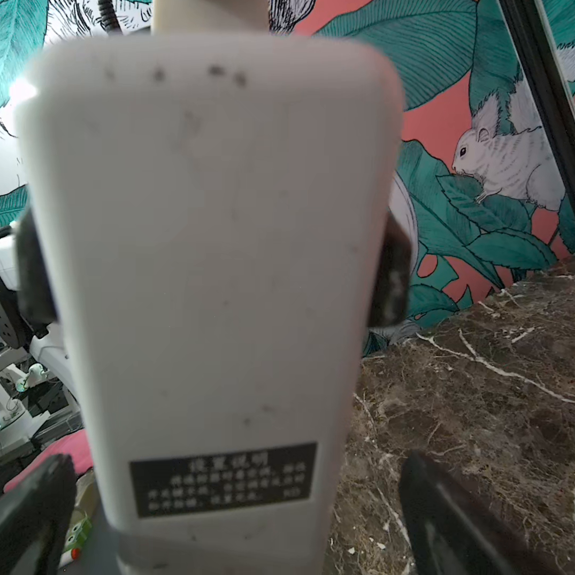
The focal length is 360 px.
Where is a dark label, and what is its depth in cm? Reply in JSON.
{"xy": [251, 477], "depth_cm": 7.4}
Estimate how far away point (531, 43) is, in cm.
60.7
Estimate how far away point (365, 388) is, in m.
0.594
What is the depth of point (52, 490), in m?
0.082
